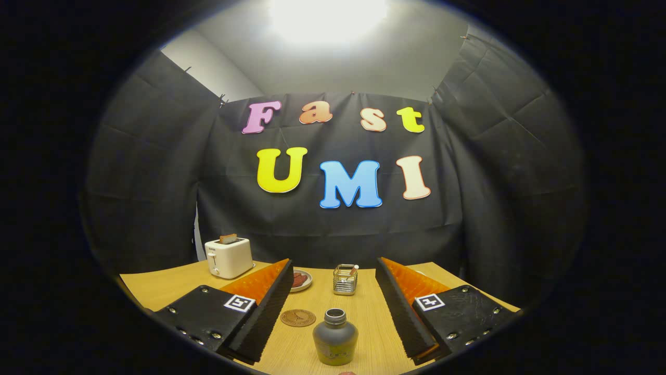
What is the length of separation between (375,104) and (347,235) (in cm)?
100.5

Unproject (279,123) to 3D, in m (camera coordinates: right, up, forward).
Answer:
(-0.397, 0.565, 1.038)

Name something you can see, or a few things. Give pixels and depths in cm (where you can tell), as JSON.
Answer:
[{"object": "small glass cup", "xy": [345, 279]}, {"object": "wooden table", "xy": [364, 312], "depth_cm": 34.5}, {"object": "round brown coaster", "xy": [298, 318], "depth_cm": 30.9}, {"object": "cream toaster", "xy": [228, 257], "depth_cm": 50.6}, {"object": "small plate", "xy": [301, 280], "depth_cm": 52.7}, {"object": "small dark grey bottle", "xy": [334, 338]}]

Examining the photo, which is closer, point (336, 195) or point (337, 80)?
point (336, 195)

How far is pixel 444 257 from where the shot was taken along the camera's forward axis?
71.9 cm

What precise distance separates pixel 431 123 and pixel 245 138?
129.1 centimetres

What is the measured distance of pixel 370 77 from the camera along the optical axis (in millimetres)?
1793

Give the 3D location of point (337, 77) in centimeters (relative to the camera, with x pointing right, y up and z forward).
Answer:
(1.3, 193.2, 191.1)

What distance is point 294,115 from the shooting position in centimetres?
105.0

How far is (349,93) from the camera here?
1.060 meters

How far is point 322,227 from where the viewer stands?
853 mm

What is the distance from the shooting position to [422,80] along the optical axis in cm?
158.9

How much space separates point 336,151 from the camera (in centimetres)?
95.2

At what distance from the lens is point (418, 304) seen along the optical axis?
64 millimetres

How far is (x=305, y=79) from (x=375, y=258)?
9.093 ft

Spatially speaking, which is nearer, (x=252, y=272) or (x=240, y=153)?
(x=252, y=272)

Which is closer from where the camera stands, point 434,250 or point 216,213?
point 434,250

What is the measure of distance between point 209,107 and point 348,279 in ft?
5.706
